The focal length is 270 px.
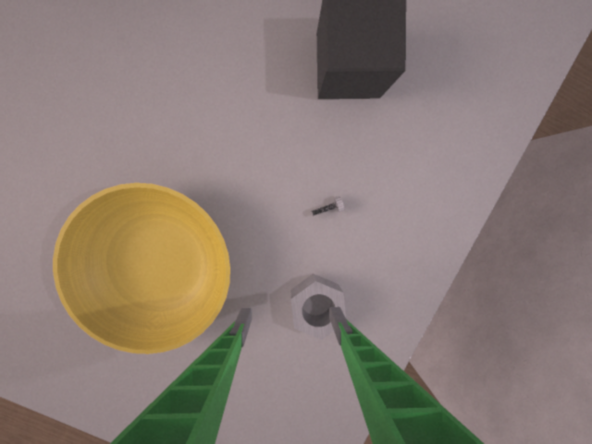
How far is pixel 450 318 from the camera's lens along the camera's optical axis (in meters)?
0.69

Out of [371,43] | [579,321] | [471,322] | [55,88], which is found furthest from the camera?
[471,322]

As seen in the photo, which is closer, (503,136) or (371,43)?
(371,43)

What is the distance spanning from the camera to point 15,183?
0.20 meters

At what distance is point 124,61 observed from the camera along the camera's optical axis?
198mm

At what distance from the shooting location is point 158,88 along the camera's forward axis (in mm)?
200

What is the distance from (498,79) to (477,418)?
60.3 cm

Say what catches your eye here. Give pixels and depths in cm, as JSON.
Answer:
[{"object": "bolt", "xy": [330, 206], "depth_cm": 20.4}, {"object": "block", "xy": [360, 47], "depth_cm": 15.7}, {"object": "bowl", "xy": [141, 268], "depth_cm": 20.7}, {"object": "nut", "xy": [319, 321], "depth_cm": 20.7}]

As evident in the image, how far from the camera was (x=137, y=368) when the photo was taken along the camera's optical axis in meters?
0.22

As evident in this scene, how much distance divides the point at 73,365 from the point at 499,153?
376 mm

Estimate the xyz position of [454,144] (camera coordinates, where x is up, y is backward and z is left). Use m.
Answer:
(0.060, -0.210, -0.123)

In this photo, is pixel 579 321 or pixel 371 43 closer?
pixel 371 43

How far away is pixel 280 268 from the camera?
0.21m

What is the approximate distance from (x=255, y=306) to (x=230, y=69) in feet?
0.59

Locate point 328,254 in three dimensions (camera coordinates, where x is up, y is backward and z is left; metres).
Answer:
(-0.026, -0.215, -0.026)

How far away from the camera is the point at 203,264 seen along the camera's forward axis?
0.21 meters

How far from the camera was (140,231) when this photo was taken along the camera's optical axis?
205mm

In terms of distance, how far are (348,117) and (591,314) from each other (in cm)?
52.8
